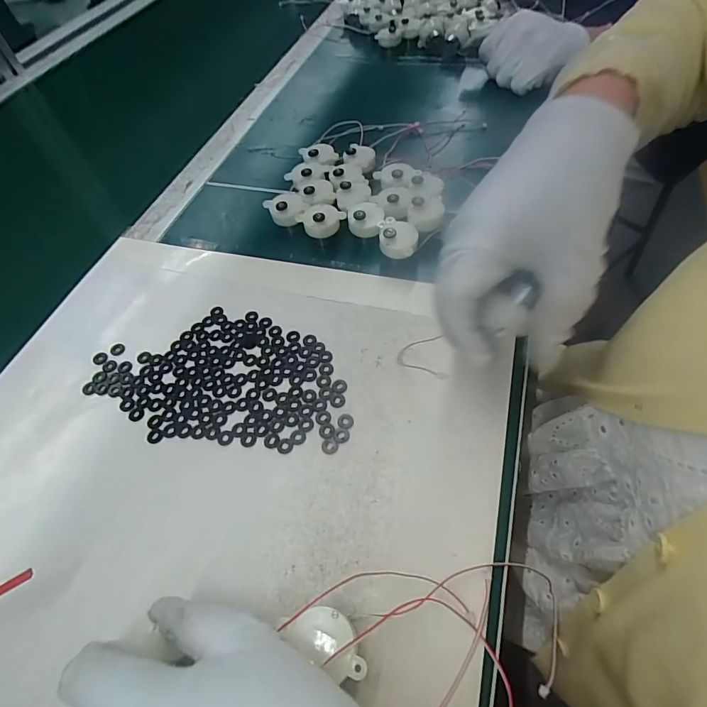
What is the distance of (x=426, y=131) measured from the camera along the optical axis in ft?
1.519

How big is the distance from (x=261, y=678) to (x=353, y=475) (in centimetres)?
12.1

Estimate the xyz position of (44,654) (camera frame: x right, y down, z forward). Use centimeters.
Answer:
(-16.3, 15.8, 21.7)

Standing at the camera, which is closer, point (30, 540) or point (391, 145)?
point (30, 540)

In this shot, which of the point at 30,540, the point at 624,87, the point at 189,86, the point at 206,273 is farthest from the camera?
the point at 189,86

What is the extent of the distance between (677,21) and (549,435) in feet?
0.860

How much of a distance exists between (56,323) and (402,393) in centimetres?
29.4

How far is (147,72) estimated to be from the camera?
3.056 ft

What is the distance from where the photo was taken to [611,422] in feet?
0.784

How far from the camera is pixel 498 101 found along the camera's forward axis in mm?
485

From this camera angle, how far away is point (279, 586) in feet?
0.747

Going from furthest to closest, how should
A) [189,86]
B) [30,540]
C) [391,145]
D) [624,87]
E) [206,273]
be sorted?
[189,86] → [391,145] → [206,273] → [30,540] → [624,87]

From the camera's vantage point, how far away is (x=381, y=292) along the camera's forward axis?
0.340 metres

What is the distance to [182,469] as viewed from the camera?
0.270 m

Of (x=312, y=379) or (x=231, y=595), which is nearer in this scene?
(x=231, y=595)

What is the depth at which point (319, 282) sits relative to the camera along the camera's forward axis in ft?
1.157

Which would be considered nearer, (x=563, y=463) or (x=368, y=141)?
(x=563, y=463)

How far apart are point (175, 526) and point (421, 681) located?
0.159 m

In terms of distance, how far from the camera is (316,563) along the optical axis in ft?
0.765

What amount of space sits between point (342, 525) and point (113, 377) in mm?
207

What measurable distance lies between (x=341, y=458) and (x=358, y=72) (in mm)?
549

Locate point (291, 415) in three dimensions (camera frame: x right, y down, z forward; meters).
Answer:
(-0.043, 0.043, 0.285)

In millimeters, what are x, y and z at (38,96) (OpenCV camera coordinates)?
(-530, -433, 693)
